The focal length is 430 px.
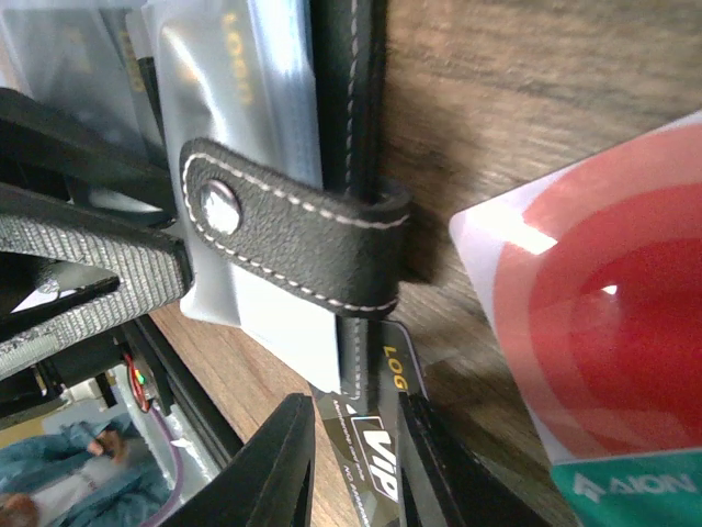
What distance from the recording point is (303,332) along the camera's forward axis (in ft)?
0.326

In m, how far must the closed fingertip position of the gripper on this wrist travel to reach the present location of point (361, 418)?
0.025

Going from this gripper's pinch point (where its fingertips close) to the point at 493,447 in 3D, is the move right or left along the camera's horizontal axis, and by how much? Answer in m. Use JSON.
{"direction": "right", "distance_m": 0.026}

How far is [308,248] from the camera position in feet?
0.230

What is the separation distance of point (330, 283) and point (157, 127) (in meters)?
0.088

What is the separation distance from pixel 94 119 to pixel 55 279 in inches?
2.30

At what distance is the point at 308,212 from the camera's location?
0.219 feet

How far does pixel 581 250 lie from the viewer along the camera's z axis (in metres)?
0.055

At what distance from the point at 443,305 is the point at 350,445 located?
0.237 feet

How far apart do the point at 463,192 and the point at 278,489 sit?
53 millimetres

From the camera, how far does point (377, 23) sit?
0.214 ft

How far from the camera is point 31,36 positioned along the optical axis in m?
0.124

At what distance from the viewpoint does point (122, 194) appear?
133 mm

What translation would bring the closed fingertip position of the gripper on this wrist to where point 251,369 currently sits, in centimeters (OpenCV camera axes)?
(-4.2, 1.0, 8.4)

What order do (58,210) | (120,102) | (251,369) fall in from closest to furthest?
(58,210)
(120,102)
(251,369)

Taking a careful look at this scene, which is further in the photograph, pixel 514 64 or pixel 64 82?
pixel 64 82

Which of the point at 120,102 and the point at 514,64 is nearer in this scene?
the point at 514,64

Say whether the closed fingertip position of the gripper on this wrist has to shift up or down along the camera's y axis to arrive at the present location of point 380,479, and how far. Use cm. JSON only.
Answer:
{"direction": "down", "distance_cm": 2.8}

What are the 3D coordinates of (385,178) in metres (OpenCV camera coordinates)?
(0.007, -0.015, 0.077)

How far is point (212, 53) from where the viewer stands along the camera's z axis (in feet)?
0.264

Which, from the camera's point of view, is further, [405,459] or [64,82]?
[64,82]

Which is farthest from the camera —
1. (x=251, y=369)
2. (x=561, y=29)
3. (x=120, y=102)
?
(x=251, y=369)

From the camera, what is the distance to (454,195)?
6.8 centimetres

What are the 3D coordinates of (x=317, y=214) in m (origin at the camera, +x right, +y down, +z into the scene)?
(-0.005, -0.007, 0.066)

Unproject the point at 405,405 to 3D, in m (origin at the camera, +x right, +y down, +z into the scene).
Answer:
(0.011, 0.029, 0.087)

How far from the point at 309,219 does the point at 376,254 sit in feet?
0.039

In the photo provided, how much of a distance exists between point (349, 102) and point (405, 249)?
2.8 centimetres
